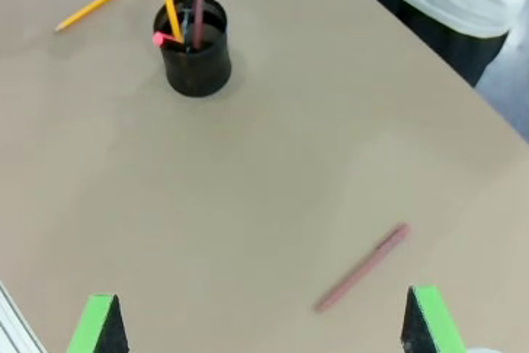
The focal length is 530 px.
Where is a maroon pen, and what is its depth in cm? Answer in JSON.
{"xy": [361, 266], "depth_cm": 56.3}
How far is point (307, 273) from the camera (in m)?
0.563
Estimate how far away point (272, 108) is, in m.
0.635
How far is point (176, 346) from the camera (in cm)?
53.6
